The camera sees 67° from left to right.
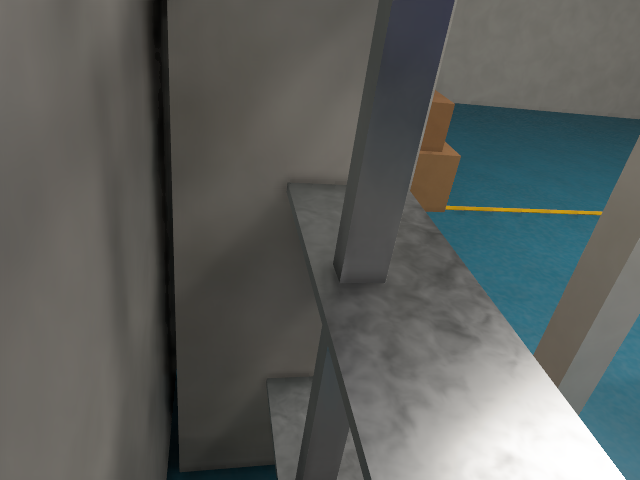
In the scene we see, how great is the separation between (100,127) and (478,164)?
5520 mm

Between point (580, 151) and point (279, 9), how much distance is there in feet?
22.016

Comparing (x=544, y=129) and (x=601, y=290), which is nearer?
(x=601, y=290)

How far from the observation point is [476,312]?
38.86 inches

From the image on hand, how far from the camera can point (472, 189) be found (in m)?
5.040

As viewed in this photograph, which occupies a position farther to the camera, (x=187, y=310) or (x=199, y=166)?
(x=187, y=310)

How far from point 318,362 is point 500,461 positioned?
1.848 ft

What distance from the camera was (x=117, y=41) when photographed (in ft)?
2.656

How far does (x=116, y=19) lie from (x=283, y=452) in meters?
1.306

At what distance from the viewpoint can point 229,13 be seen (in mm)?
1147

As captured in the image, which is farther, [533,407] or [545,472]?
[533,407]

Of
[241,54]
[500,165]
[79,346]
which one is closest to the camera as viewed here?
[79,346]

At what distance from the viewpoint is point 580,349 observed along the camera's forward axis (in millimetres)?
1827

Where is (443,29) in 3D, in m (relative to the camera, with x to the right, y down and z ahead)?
(0.197, -0.335, 0.776)

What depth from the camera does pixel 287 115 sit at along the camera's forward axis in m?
1.301

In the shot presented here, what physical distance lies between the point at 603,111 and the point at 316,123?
30.378 ft

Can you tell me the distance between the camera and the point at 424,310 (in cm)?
97.0

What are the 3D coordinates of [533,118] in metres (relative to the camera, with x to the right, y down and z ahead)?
(3.500, -1.992, 7.987)

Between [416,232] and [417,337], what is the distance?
1.337 ft

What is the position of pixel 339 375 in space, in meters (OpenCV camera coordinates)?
(0.032, 0.225, 0.808)

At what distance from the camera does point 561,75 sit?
826.5cm

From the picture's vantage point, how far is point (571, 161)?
628.6 cm

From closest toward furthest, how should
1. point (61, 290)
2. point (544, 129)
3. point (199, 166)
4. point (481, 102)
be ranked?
point (61, 290)
point (199, 166)
point (544, 129)
point (481, 102)
